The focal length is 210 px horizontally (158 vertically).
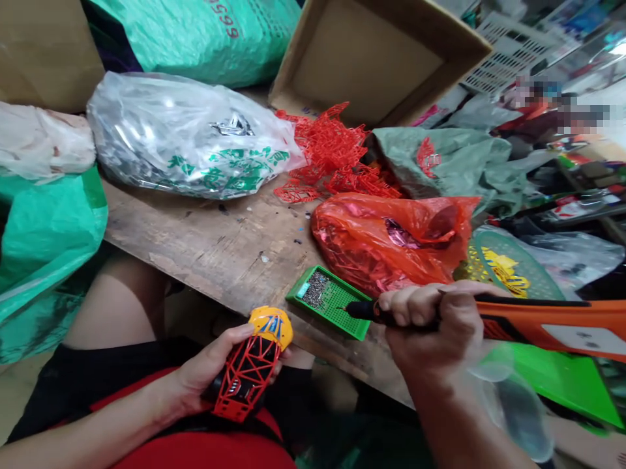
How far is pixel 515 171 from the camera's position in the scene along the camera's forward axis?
2.348 ft

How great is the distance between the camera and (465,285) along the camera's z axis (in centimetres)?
20.3

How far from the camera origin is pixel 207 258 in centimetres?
29.6

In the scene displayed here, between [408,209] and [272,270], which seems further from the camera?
[408,209]

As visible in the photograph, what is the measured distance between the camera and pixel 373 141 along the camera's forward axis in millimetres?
556

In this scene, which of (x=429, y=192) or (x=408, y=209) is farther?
(x=429, y=192)

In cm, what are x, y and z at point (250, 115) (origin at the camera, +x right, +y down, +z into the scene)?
(-12.6, -31.5, 39.6)

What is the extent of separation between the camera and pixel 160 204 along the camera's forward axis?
0.970ft

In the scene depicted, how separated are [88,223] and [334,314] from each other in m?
0.41

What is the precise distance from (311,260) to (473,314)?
0.25 m

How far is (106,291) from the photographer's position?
0.841 ft

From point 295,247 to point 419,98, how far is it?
2.257 feet

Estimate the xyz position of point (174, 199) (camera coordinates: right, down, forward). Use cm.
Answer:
(-23.7, -8.0, 31.2)

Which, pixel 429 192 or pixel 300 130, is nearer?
pixel 300 130

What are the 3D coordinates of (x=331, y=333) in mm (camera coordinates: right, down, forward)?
(27, 211, 346)

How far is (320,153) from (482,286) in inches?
15.03

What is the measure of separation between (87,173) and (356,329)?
0.51m

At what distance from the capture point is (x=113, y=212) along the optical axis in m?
0.25

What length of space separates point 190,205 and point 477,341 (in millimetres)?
400

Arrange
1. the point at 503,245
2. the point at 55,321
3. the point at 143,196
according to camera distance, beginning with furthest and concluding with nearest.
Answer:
the point at 503,245
the point at 55,321
the point at 143,196

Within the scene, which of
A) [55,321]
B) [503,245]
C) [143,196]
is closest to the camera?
[143,196]

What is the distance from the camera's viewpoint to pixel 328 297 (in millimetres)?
360

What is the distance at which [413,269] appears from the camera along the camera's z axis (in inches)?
13.45
